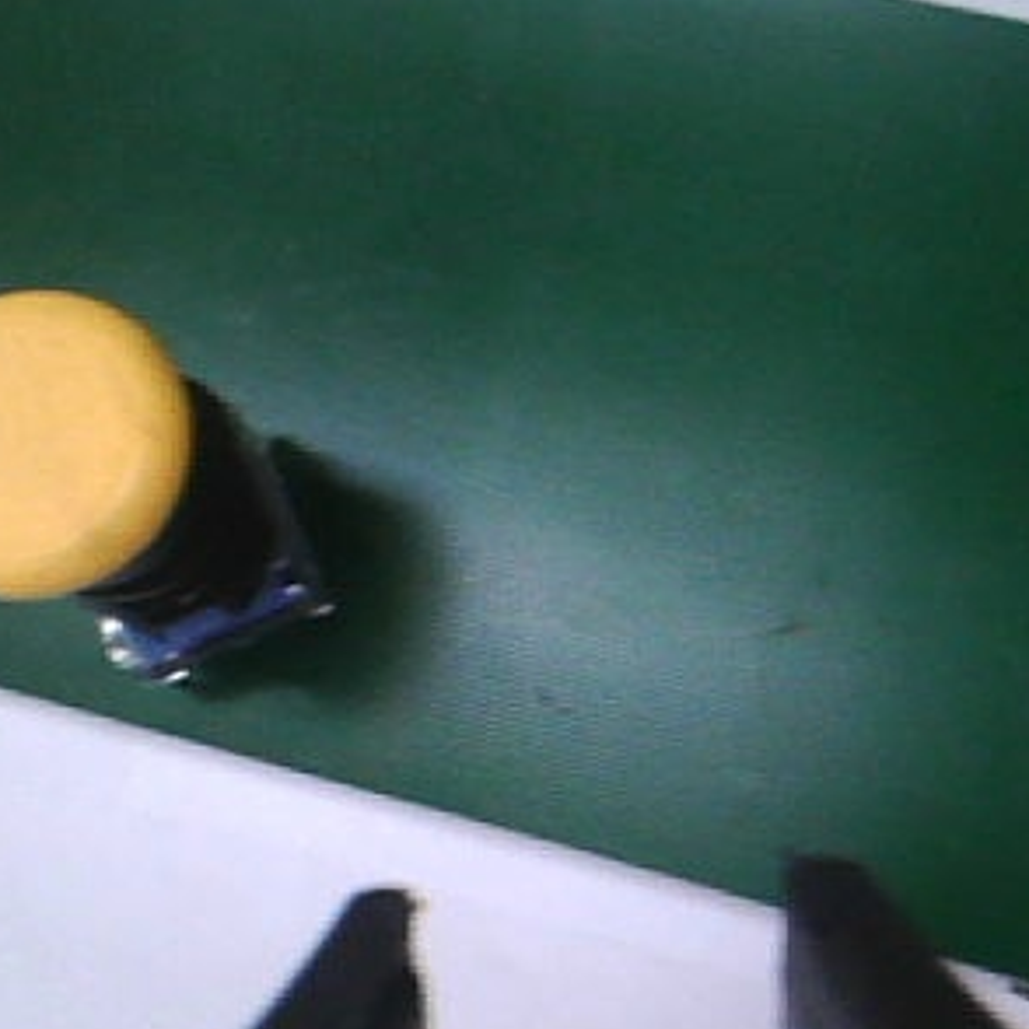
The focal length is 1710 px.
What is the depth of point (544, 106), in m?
0.28
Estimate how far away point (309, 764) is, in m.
0.27
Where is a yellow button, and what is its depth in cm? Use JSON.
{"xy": [33, 421], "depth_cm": 20.2}
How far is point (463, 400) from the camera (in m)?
0.28
